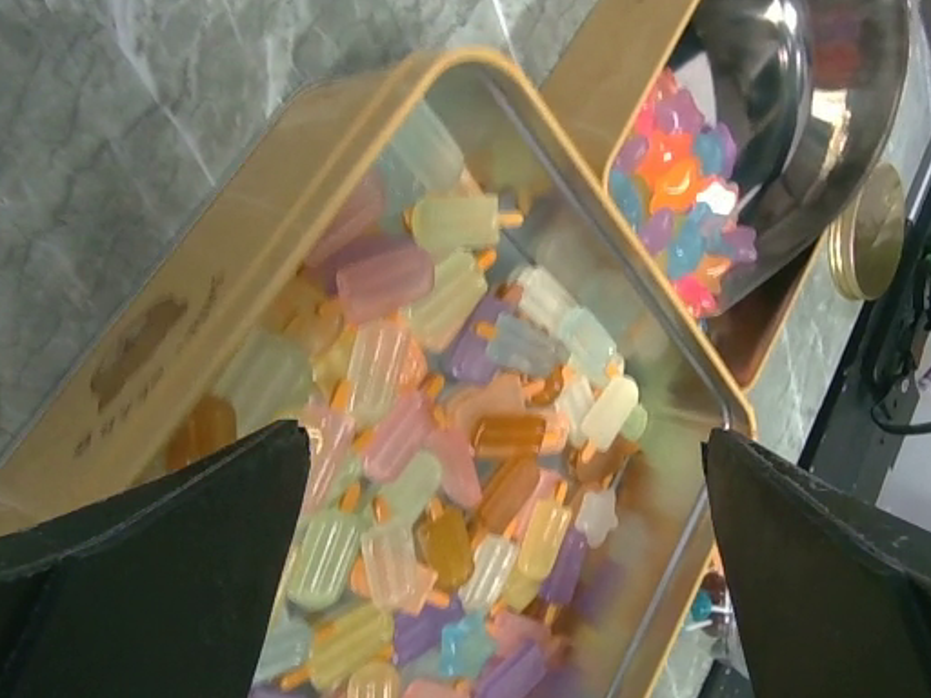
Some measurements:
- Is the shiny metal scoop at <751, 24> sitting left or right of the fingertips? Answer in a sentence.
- Aligning the TCP with the shiny metal scoop at <751, 24> requires a shift to the right.
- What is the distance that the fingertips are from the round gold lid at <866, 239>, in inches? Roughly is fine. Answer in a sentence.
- The separation between the fingertips and the round gold lid at <866, 239> measures 14 inches.
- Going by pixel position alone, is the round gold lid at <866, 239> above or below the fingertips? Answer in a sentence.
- In the frame, the round gold lid at <866, 239> is above the fingertips.
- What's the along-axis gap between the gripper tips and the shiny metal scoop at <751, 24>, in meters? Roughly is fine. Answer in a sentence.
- Along the gripper's pointing direction, the shiny metal scoop at <751, 24> lies ahead of the fingertips by 0.19 meters.
